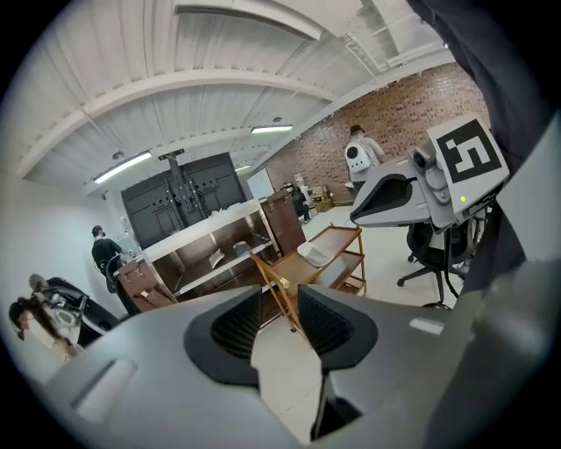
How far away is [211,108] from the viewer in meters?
1.78

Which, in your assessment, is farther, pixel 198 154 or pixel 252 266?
pixel 198 154

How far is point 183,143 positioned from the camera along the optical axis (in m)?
2.29

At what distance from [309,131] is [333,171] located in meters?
1.38

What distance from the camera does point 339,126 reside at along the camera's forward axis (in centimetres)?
270.3

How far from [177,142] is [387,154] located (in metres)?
4.57

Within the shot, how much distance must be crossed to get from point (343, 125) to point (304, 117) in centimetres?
118.3

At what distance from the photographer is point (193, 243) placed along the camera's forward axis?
1003 millimetres

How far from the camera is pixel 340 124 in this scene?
2664mm

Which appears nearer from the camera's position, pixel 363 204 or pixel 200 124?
pixel 363 204

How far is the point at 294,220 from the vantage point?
1005 millimetres

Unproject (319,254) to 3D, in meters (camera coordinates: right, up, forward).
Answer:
(0.209, -0.176, 0.707)

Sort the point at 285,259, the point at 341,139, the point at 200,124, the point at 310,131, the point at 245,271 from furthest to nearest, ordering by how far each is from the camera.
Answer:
the point at 310,131, the point at 341,139, the point at 200,124, the point at 245,271, the point at 285,259

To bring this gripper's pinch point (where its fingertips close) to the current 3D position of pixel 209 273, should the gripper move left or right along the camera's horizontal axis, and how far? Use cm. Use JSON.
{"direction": "left", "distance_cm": 45.5}

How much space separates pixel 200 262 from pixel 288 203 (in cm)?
88.6

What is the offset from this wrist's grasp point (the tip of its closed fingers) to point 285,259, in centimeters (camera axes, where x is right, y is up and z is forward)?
(1.5, -18.4, 74.2)

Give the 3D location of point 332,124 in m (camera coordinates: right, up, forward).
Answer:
(1.300, 2.540, 2.803)

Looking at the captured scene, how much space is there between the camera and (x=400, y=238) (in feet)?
4.70

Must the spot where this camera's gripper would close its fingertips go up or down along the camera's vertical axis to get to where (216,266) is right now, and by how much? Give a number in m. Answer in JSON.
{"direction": "down", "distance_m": 0.230}

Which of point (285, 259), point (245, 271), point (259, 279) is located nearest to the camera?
point (285, 259)

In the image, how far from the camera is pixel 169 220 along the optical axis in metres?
1.02

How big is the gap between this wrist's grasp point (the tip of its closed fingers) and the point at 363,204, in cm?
14.6

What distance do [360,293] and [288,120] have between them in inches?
164.11

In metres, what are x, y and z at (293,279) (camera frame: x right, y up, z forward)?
(0.058, -0.289, 0.647)

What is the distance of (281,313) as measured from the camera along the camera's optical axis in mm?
991

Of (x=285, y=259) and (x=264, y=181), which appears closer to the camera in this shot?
(x=285, y=259)

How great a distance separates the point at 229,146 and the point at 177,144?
1.76 m
